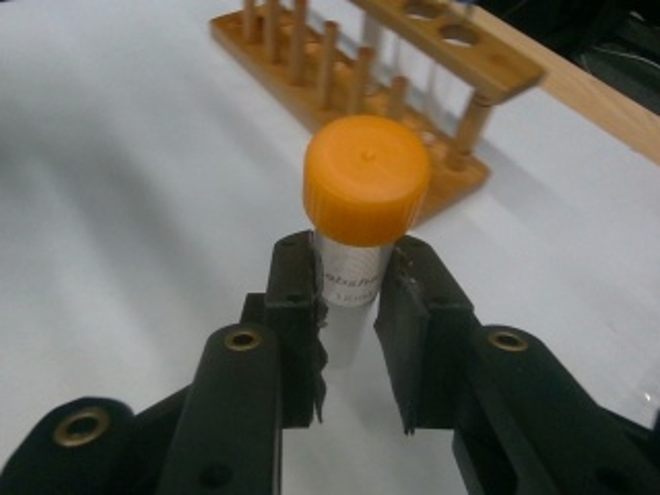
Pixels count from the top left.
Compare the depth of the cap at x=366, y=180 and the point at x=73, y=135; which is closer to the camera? The cap at x=366, y=180.
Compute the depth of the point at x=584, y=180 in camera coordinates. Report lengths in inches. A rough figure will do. 12 inches.
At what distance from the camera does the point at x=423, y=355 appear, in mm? 77 millimetres.
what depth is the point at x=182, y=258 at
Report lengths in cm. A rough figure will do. 24 centimetres.
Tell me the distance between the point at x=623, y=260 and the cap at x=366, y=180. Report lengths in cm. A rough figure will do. 28 centimetres.
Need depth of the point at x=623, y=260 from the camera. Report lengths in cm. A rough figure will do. 28 centimetres.
